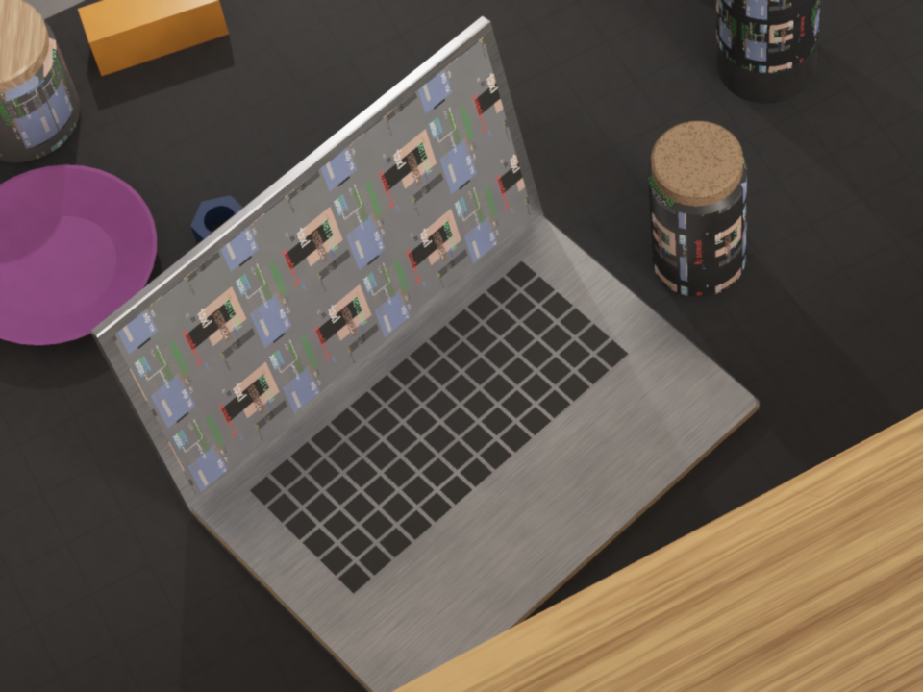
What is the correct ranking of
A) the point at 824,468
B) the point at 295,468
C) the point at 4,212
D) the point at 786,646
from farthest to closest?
the point at 4,212, the point at 295,468, the point at 786,646, the point at 824,468

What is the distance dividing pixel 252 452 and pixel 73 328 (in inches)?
6.92

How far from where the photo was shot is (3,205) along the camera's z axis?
1.873 meters

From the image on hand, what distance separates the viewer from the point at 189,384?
1.659m

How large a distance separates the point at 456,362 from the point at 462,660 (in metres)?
0.382

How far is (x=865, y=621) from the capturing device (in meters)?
1.669

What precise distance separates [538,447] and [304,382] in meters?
0.171

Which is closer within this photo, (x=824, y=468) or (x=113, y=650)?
(x=824, y=468)

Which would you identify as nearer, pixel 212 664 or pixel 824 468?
pixel 824 468

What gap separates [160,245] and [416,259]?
223mm

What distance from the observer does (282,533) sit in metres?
1.720

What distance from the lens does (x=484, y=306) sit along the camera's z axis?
5.885 ft

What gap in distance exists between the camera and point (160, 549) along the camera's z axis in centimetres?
173.6

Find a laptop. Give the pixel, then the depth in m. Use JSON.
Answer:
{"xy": [414, 383], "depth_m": 1.768}

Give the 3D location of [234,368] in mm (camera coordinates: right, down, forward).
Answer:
(-155, 15, 1682)

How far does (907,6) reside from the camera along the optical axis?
190.6cm

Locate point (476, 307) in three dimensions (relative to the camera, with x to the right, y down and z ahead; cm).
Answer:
(1.1, -2.8, 179.4)

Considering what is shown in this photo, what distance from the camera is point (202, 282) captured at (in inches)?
63.39

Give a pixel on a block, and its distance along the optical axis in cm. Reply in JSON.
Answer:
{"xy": [148, 29], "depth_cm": 191.7}
